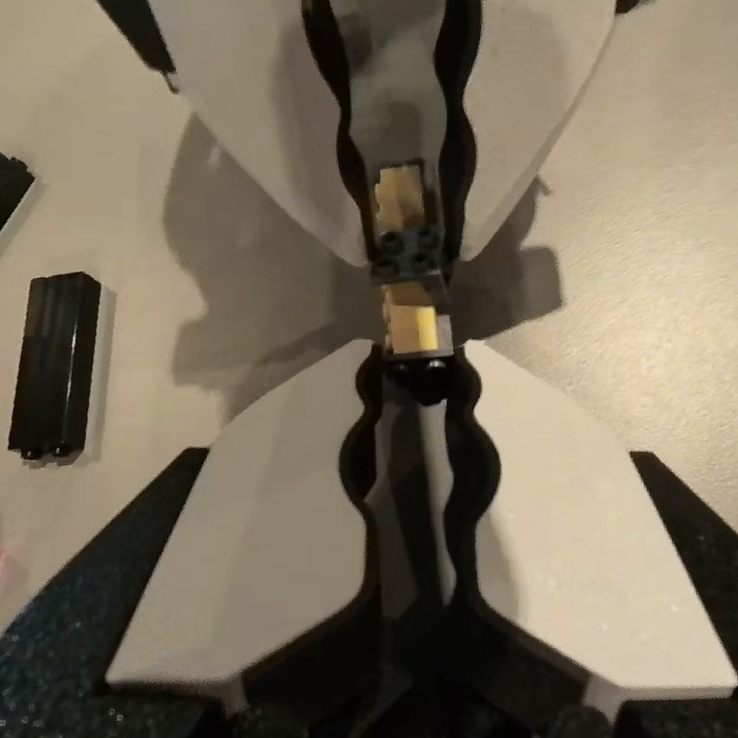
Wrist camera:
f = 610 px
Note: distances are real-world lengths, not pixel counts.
* **pixel (x=481, y=712) distance from pixel (x=668, y=597):** 0.070 meters
* **camera depth of pixel (x=668, y=597):** 0.068 meters
* **depth reading for pixel (x=671, y=655):** 0.062 meters
* **depth reading for pixel (x=309, y=582):** 0.074 meters
* **3D distance between pixel (x=706, y=239) and pixel (x=339, y=650):** 0.129 meters
* **distance from camera to pixel (x=527, y=704):** 0.069 meters
* **pixel (x=339, y=650) distance to camera:** 0.069 meters
